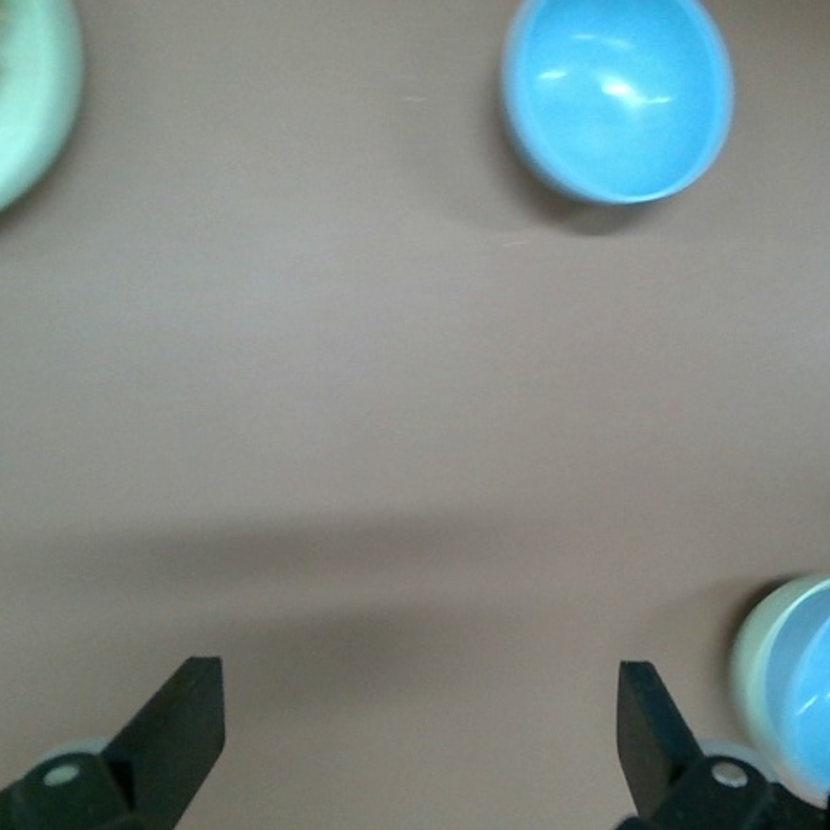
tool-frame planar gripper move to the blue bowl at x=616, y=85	10.4 centimeters right, then 24.9 centimeters up
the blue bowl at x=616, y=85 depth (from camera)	41.4 centimeters
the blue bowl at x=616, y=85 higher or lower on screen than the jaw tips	higher
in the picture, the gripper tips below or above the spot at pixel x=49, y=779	above
